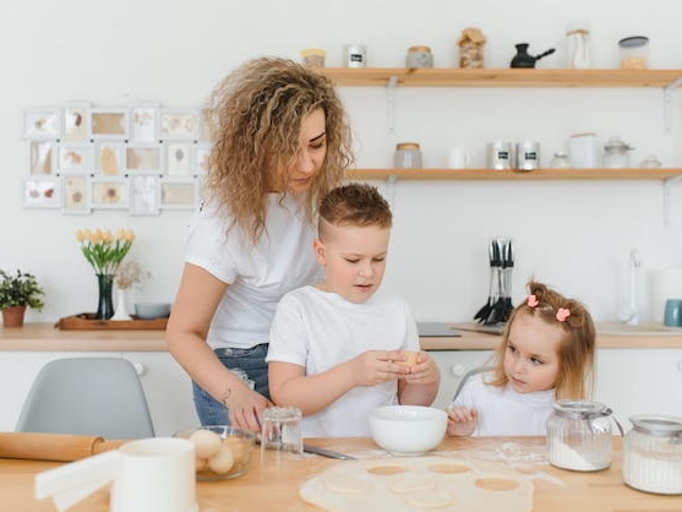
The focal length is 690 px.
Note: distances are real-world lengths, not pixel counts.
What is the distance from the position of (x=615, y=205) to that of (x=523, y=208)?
405mm

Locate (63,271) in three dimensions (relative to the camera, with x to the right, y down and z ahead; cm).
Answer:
(-118, 6, 296)

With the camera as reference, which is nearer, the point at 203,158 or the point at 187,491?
the point at 187,491

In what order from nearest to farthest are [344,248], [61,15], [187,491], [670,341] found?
[187,491], [344,248], [670,341], [61,15]

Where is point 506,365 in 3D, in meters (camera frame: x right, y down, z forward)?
(0.39, 0.26, 1.61)

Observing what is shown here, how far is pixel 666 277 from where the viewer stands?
2869mm

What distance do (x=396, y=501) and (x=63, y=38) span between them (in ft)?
8.82

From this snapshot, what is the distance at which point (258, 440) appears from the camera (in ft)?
4.06

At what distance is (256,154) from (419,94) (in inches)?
64.5

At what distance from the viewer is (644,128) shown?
3000 mm

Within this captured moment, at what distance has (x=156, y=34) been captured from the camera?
2.97 metres

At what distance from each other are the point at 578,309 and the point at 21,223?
2.35m

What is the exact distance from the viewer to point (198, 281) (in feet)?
5.17

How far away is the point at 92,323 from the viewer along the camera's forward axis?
264 cm

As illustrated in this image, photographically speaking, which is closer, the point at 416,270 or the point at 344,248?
the point at 344,248

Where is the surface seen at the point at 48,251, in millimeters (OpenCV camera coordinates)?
(-1238, -18, 2966)

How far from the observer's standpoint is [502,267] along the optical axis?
2815mm

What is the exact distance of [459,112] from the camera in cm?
300

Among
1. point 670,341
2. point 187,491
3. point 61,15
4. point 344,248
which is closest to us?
point 187,491

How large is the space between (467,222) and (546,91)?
2.19ft

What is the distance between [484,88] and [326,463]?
225 cm

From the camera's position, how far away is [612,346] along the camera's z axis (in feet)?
7.89

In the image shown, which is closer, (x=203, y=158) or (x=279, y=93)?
(x=279, y=93)
